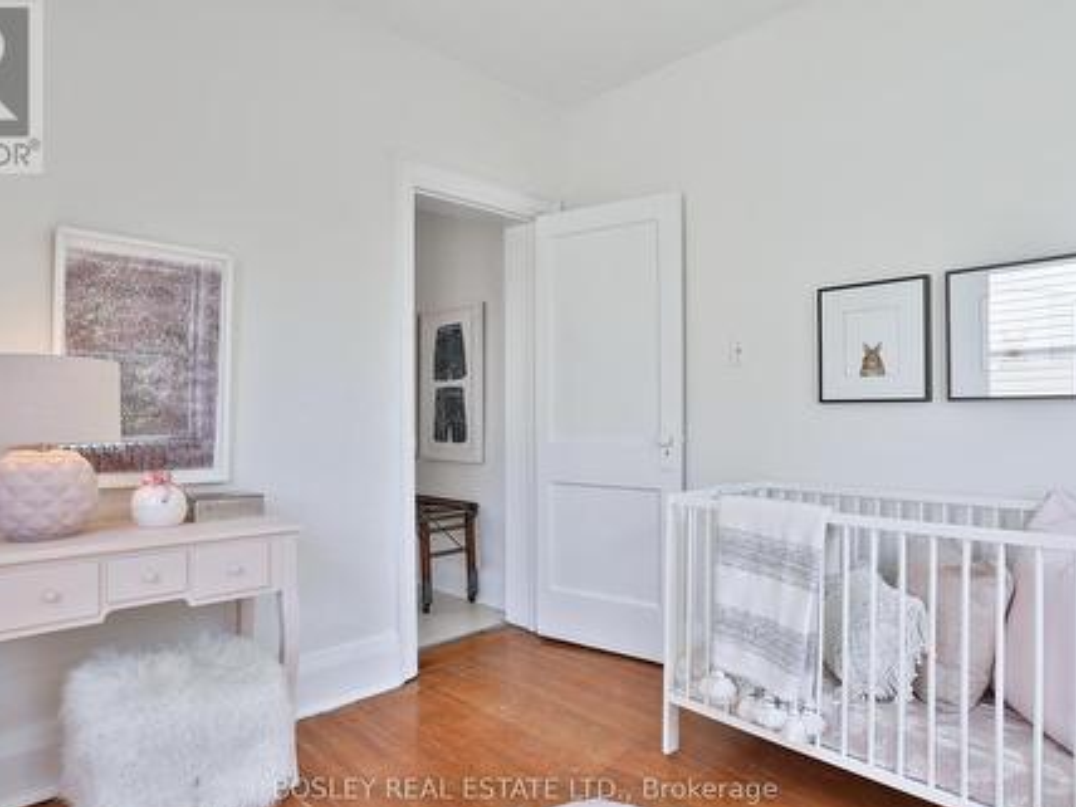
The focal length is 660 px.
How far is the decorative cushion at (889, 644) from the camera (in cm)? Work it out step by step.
Edge pixels: (866, 565), (866, 697)
True size ~ 34.9 cm
Size in pixels = 697 - 565 = 132 px
Depth = focal length * true size / size in pixels = 660 * 34.9 / 132 = 174.5 cm
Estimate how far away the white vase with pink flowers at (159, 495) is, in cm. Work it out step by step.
Edge pixels: (129, 501), (188, 501)
True size ~ 16.3 cm
Size in pixels = 188 - 129 = 59 px
Depth = focal length * true size / size in pixels = 660 * 16.3 / 59 = 182.3 cm
